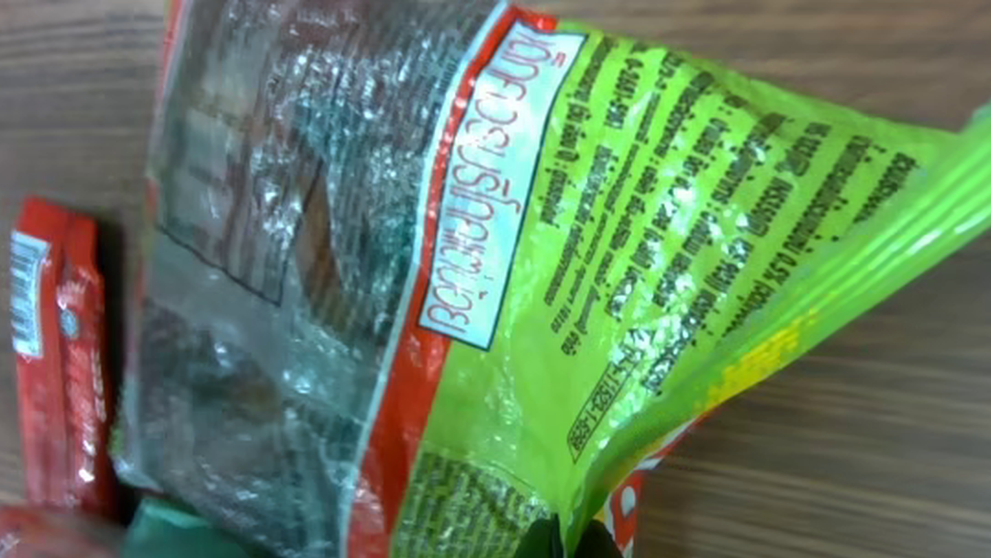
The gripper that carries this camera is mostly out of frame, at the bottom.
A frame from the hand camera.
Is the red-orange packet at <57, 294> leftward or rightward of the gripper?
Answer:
Pretty sure it's left.
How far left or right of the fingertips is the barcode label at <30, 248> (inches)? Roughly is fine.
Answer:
Just about 6 inches to the left.
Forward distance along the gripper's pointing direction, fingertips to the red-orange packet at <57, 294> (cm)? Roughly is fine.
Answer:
8 centimetres along the approach axis.
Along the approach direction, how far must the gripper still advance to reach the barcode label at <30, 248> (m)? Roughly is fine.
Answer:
Still 0.08 metres.
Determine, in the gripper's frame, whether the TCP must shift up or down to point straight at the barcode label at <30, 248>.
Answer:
It's up in the gripper's frame.
